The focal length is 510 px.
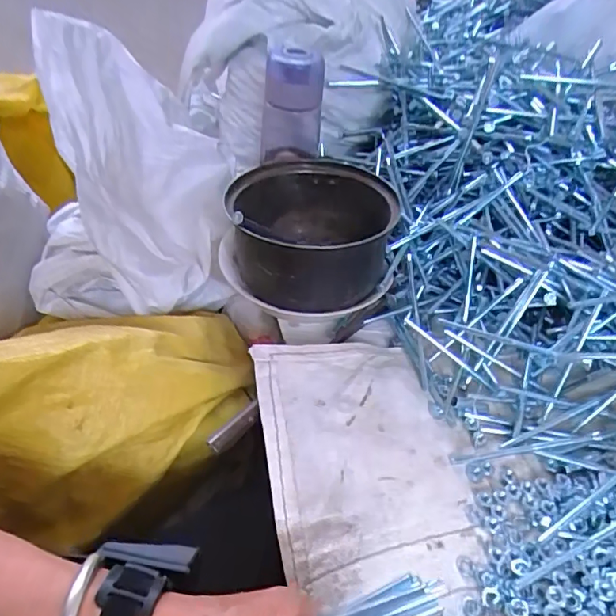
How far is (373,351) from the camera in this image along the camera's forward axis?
512 mm

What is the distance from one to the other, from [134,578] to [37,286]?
0.336 metres

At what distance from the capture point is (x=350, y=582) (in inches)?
14.51

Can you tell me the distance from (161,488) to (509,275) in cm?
46.7

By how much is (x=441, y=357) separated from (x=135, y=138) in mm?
394

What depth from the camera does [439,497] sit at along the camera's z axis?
419 mm

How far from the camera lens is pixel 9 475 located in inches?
16.87

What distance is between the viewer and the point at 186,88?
2.337 ft

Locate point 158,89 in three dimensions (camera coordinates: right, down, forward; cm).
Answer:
(-15.7, -23.0, 53.2)

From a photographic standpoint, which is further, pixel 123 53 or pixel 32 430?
pixel 123 53

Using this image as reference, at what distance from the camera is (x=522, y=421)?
1.583ft

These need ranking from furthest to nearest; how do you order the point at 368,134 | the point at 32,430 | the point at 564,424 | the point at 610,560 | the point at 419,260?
the point at 368,134
the point at 419,260
the point at 564,424
the point at 32,430
the point at 610,560

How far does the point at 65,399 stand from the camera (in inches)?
17.04

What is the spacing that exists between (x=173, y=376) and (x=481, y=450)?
29.1cm

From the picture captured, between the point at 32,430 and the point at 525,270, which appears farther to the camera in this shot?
the point at 525,270

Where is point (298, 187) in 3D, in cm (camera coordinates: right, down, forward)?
(-1.0, -12.7, 53.1)

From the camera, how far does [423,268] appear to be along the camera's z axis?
1.796 ft

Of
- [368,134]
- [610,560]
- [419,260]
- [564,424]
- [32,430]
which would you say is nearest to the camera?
[610,560]

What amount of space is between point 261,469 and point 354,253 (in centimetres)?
31.0

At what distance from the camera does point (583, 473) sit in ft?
1.463

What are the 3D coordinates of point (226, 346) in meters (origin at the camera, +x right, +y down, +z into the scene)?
(-0.094, 0.044, 0.582)

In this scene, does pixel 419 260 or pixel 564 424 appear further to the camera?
pixel 419 260

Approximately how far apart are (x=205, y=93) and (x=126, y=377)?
0.635 m
